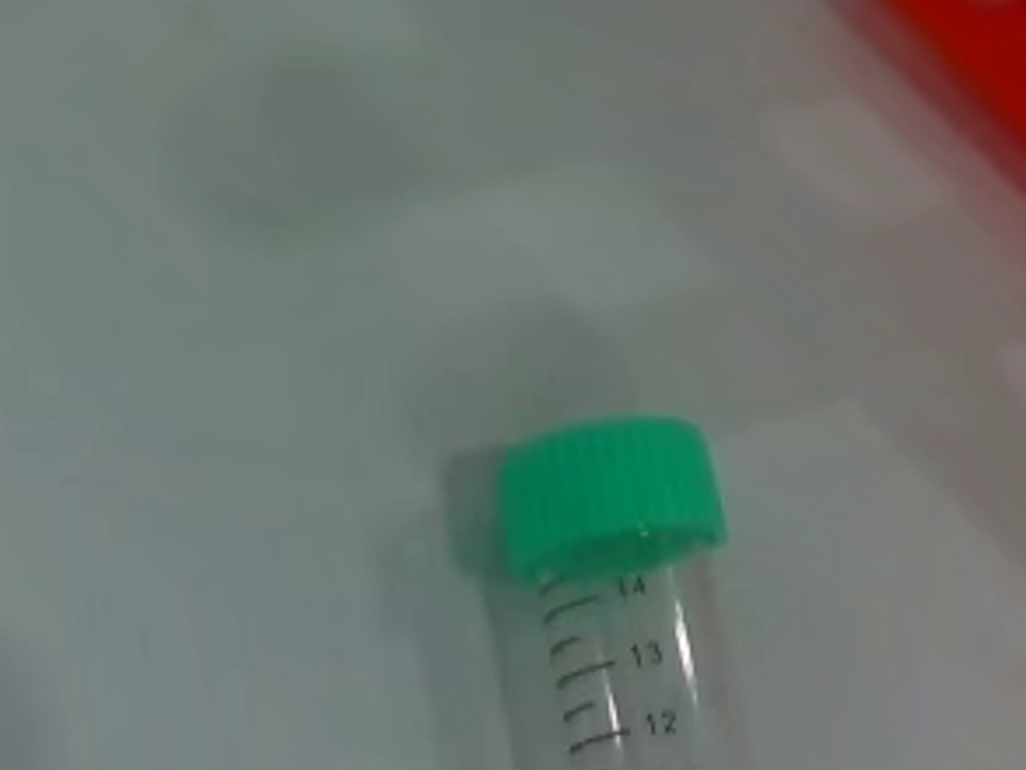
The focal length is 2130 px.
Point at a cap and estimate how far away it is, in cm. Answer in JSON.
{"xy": [607, 498], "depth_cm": 19.0}
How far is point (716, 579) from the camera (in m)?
0.207
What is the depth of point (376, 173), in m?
0.216
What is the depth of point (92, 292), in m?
0.202
